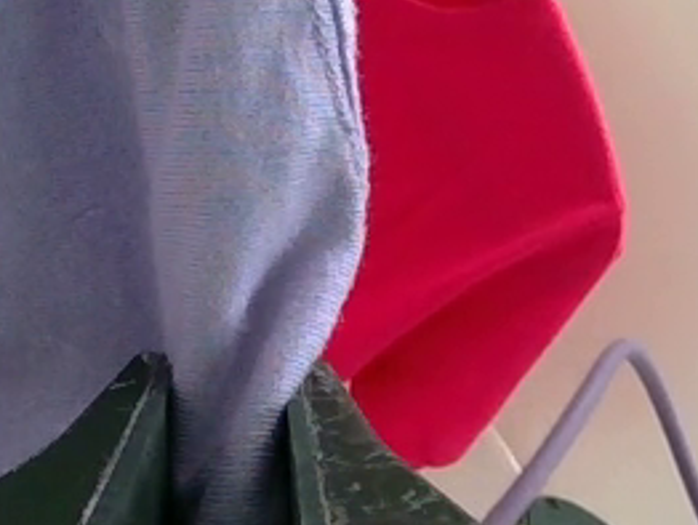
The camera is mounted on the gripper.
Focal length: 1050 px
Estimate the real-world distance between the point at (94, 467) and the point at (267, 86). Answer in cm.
About 5.2 cm
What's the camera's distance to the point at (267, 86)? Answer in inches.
About 5.0 in
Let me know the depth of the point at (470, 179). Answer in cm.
About 67.3 cm
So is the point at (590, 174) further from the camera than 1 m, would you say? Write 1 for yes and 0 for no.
0
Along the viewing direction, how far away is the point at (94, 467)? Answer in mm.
About 98 mm
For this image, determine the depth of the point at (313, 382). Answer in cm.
About 12.8 cm
